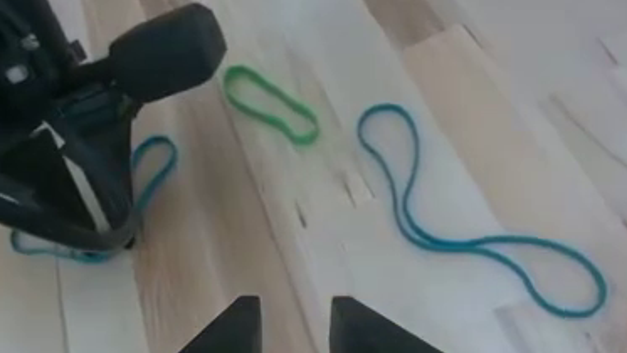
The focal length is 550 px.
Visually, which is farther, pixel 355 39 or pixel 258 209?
pixel 355 39

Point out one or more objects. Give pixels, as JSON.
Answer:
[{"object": "green band", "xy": [271, 105]}, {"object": "long blue band", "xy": [481, 241]}]

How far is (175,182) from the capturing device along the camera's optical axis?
0.302 meters

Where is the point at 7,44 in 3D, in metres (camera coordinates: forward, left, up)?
(0.199, 0.117, 0.051)

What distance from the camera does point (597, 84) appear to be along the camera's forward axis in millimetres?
280

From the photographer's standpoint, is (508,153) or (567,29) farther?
(567,29)

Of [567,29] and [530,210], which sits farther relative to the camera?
[567,29]

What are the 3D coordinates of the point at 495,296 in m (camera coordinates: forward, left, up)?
(0.239, -0.076, -0.051)

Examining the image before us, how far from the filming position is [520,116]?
28.0 cm

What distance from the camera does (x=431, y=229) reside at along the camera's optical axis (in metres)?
0.260

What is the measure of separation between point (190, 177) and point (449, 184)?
13.6 cm

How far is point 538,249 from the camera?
24.6 centimetres

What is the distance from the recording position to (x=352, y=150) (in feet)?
0.949

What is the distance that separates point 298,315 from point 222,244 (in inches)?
2.19

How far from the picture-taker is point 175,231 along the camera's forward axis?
0.286 m

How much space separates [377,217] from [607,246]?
0.096 m

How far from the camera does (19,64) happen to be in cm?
20.0

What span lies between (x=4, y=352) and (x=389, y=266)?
0.208 m
